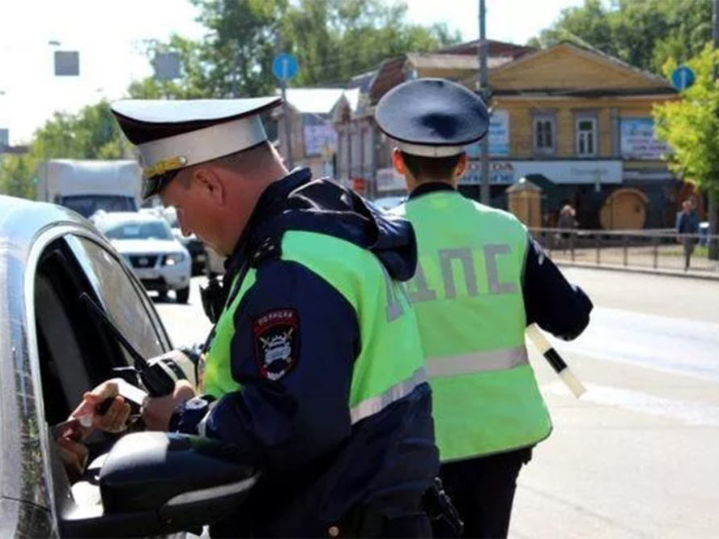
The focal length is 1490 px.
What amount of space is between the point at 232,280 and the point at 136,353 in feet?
2.57

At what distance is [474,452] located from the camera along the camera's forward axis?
4.11 meters

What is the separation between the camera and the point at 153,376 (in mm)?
3166

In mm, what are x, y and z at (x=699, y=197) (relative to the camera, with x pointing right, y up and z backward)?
(12031, 2561, -52878)

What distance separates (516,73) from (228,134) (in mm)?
60296

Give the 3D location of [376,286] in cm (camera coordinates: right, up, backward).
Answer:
(3, -3, -281)

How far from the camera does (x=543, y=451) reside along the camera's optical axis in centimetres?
982

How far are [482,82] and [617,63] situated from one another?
26.2m

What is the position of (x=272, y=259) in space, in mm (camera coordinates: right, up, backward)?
(-159, 19, -2737)

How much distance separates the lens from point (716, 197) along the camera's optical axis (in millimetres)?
36829

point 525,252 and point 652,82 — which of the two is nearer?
point 525,252

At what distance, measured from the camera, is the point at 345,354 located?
8.80 ft

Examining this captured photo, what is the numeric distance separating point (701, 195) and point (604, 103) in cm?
1338

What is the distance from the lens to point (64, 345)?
3699 millimetres

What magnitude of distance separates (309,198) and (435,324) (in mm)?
1372

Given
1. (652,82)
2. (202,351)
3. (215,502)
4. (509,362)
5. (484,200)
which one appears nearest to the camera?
(215,502)

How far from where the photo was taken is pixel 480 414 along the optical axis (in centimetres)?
414

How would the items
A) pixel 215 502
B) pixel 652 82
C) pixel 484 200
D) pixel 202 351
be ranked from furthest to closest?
pixel 652 82 > pixel 484 200 > pixel 202 351 > pixel 215 502

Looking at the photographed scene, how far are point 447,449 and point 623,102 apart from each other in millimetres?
59795

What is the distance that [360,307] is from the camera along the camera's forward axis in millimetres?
2760

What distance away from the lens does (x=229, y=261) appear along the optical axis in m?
2.93

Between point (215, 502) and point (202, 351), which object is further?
point (202, 351)

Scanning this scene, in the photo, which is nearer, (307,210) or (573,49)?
(307,210)
